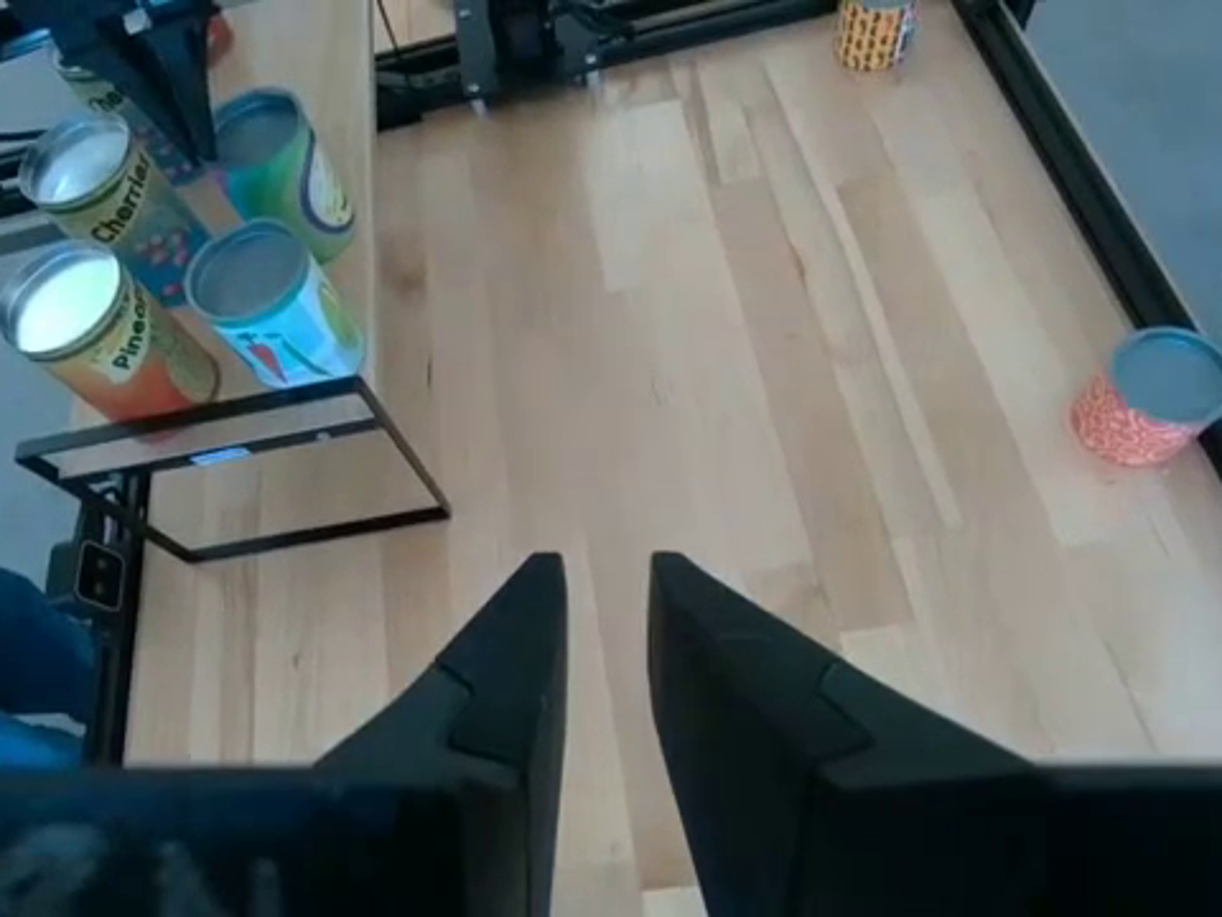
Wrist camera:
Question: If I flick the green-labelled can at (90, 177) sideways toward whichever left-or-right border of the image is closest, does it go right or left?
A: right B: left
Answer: B: left

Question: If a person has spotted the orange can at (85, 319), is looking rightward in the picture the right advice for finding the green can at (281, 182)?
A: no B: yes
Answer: B: yes

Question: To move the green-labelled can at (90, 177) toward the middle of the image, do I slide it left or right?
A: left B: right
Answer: B: right

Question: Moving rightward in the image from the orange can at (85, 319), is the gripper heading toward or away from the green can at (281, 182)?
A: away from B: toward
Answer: B: toward

